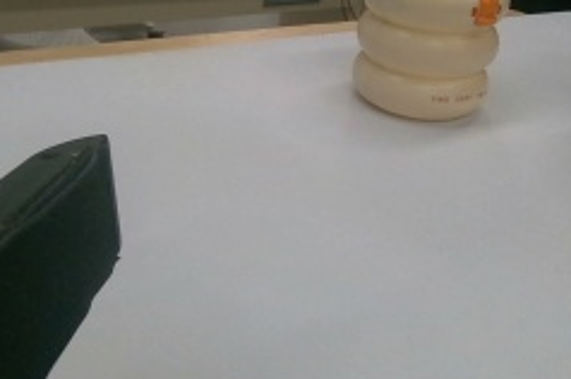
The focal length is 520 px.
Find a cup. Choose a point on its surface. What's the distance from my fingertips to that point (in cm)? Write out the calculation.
Where the fingertips would meet: pixel (349, 157), depth ≈ 11.4 cm
Cup: pixel (437, 1), depth ≈ 33.0 cm
Forward = object depth - fingertip depth = 33.0 - 11.4 = 21.6 cm
Right of the fingertips ≈ 7.4 cm
Down from the fingertips ≈ -8.5 cm
Distance = √(forward² + right² + down²) = √(21.6² + 7.4² + (-8.5)²) = 24.4 cm
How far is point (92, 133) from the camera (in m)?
0.323
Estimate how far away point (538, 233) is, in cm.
26.5
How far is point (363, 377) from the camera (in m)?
0.183
